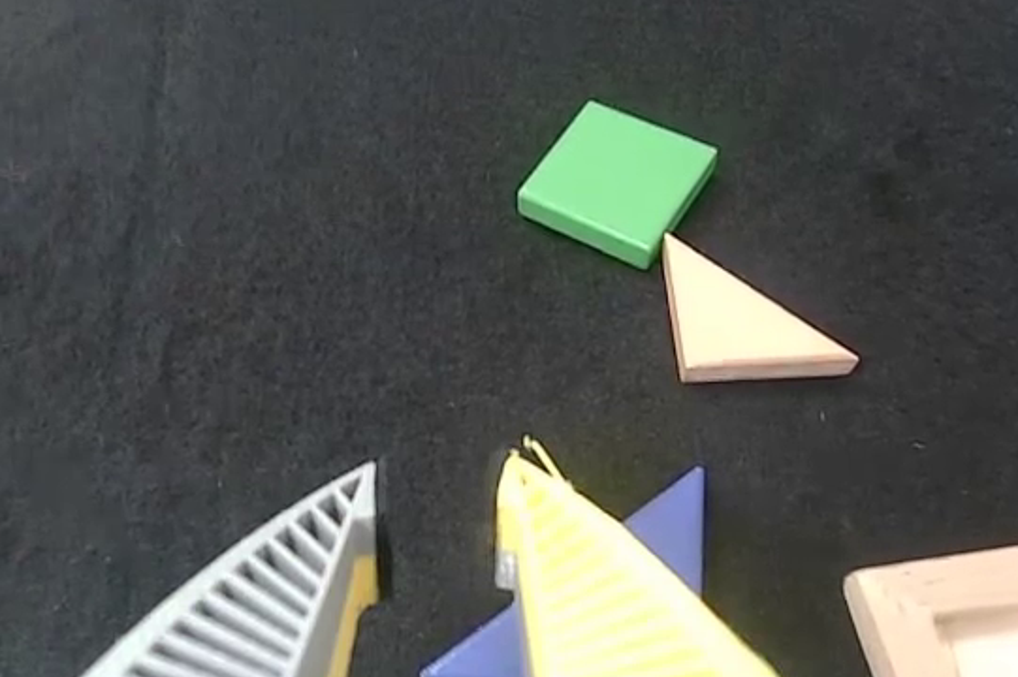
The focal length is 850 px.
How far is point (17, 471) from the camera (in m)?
0.189
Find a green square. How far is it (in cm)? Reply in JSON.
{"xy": [618, 185], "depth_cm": 20.2}
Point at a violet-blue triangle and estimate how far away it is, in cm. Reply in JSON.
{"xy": [670, 531], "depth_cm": 15.6}
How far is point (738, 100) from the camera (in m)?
0.220
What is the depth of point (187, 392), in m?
0.194
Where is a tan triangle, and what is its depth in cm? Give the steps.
Location: (751, 333)
Edge pixels: (708, 382), (764, 295)
Size in the image = sqrt((764 - 708)^2 + (382 - 295)^2) = 103 px
Physical size ≈ 2.2 cm
Depth = focal length * physical size / size in the image = 850 * 2.2 / 103 = 18.2 cm
